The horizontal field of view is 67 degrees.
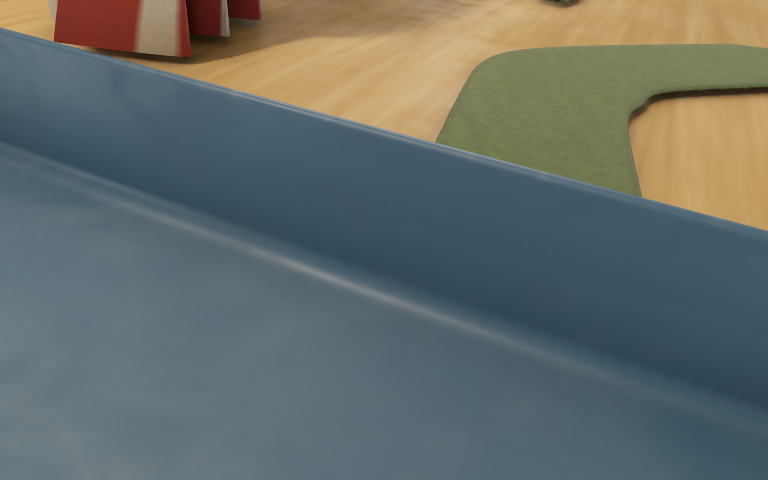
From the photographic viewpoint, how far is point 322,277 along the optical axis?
16.1cm

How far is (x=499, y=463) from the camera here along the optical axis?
11.8cm

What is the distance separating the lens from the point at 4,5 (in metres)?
0.37

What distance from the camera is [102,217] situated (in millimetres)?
178

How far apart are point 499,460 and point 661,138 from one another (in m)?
0.21

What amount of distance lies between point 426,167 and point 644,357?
67 mm

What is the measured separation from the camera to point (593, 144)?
0.824ft

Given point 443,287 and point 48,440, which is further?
point 443,287

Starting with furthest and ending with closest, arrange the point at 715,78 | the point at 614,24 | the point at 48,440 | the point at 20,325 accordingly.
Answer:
the point at 614,24, the point at 715,78, the point at 20,325, the point at 48,440

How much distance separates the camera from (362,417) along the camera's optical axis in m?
0.12

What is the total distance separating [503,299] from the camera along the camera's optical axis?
0.475 feet

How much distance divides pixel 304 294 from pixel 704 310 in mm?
95

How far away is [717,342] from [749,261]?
0.02 m

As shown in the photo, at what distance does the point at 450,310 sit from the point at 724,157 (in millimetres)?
188

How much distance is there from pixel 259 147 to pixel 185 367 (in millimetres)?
59

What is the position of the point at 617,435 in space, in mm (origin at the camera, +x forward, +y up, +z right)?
(126, -42, 50)

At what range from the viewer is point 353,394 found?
12.9 cm

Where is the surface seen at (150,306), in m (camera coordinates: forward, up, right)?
(0.147, -0.017, -0.059)

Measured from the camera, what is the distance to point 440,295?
152 mm

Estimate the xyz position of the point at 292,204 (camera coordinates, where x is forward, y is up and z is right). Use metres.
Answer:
(0.159, 0.010, -0.025)

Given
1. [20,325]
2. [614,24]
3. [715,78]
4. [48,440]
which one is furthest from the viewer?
[614,24]

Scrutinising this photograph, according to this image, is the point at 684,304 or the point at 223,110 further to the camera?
the point at 223,110
